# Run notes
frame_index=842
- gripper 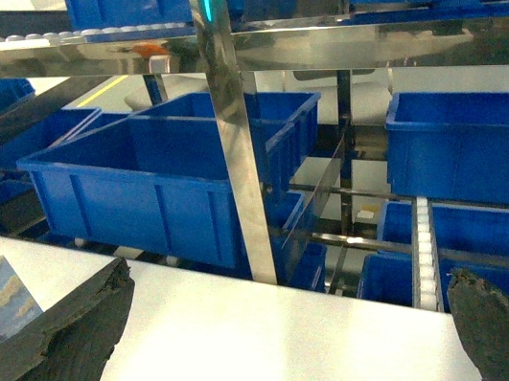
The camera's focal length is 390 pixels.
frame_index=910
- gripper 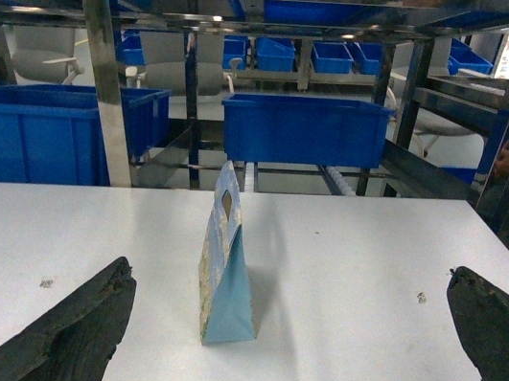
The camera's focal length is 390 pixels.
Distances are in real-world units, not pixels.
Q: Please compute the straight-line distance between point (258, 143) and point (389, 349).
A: 73 centimetres
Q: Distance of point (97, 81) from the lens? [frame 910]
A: 58 centimetres
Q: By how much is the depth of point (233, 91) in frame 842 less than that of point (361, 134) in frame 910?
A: 66 centimetres
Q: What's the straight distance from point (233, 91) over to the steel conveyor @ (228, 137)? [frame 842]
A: 5 centimetres
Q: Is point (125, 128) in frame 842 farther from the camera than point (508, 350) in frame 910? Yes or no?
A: Yes
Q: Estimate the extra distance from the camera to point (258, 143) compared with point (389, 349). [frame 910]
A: 65 centimetres
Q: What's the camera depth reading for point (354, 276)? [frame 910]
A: 50 centimetres
